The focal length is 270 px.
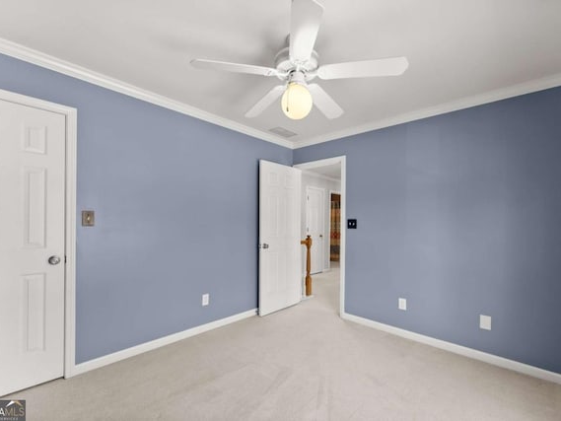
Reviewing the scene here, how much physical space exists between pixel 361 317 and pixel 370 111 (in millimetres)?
2483

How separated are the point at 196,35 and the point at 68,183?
152cm

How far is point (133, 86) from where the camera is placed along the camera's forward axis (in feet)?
8.23

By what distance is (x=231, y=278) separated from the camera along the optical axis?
3365mm

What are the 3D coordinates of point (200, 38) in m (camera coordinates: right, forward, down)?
(-0.54, 1.84, -1.16)

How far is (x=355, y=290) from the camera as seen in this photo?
137 inches

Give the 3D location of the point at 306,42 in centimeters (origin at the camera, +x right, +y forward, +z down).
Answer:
(13, 140, -86)

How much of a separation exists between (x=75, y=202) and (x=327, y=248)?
18.0ft

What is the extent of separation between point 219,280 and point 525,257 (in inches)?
119

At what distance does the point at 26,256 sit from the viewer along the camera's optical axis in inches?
77.9

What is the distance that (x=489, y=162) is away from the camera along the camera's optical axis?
2.59m

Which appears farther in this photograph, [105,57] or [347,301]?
[347,301]

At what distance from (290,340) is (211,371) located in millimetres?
911

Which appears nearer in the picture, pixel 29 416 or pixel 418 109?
pixel 29 416

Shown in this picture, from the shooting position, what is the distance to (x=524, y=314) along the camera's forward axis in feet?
7.81

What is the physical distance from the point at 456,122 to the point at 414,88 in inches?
26.7

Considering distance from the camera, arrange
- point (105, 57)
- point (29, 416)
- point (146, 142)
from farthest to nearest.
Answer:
point (146, 142) → point (105, 57) → point (29, 416)

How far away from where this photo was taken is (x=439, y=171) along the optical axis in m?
2.88

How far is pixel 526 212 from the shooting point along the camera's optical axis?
2.39 meters

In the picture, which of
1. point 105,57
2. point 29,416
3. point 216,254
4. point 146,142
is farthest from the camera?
point 216,254

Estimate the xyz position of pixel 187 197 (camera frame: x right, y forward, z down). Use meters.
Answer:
(-1.01, 2.95, -0.14)

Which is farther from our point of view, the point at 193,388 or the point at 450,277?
the point at 450,277

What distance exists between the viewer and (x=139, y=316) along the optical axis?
101 inches
